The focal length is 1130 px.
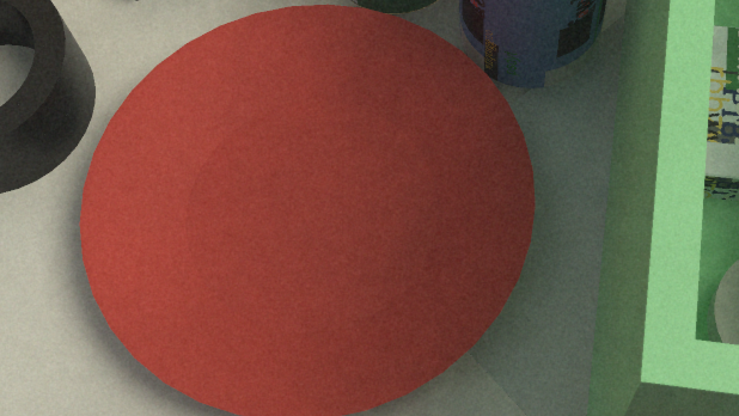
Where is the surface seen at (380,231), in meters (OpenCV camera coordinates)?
(0.006, 0.012, 0.563)

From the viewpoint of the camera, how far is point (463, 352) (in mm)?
514

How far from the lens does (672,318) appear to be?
0.309 meters

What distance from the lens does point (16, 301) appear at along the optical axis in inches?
22.46

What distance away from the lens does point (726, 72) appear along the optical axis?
555 millimetres

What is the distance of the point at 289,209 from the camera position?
57.3 cm

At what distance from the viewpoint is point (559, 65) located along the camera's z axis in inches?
22.42

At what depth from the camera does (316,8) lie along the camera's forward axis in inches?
23.56

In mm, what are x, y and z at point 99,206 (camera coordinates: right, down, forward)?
(-133, -1, 565)

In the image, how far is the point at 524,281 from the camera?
0.550m

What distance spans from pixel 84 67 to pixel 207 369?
0.182 metres

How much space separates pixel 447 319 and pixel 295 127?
136mm

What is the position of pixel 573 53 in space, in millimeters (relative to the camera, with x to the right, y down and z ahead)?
(102, -78, 565)

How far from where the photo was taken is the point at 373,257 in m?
0.558
